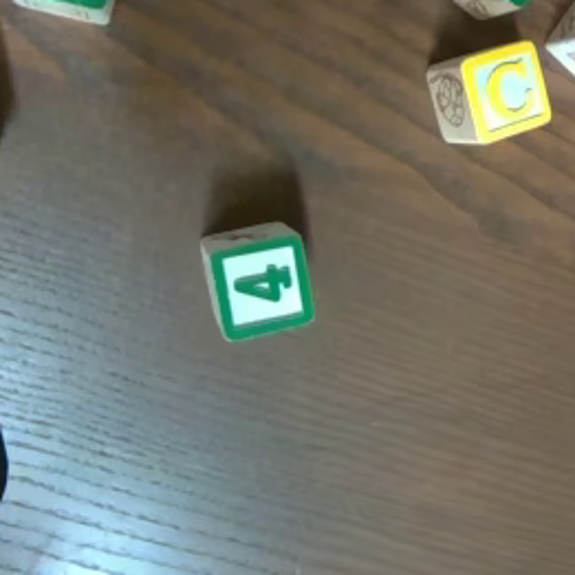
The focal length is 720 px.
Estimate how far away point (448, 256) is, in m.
0.279
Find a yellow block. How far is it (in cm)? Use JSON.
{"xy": [505, 87], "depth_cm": 24.7}
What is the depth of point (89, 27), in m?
0.237
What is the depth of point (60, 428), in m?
0.245
